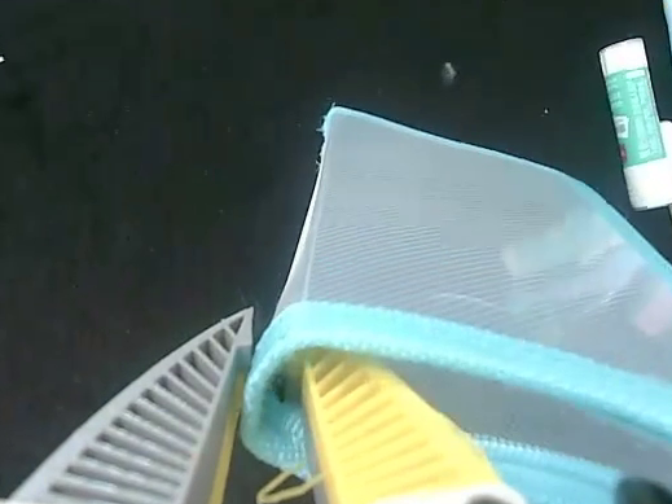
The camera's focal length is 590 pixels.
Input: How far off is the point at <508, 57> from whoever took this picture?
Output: 28 cm
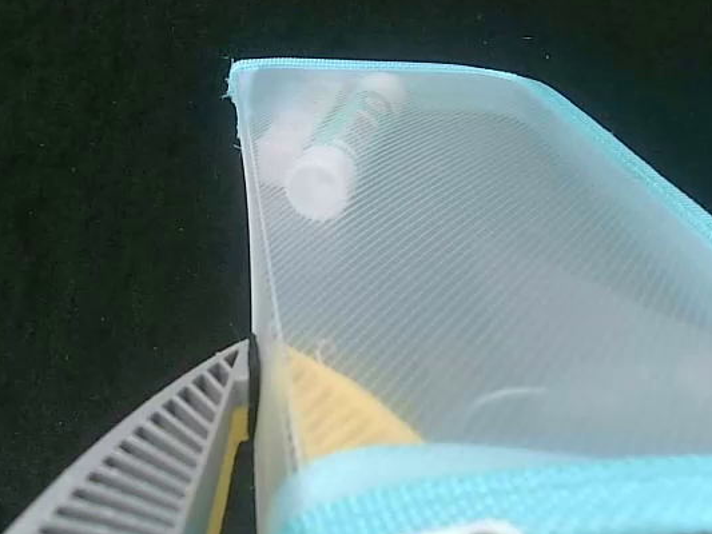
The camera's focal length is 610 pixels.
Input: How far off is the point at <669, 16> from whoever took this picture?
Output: 27 cm
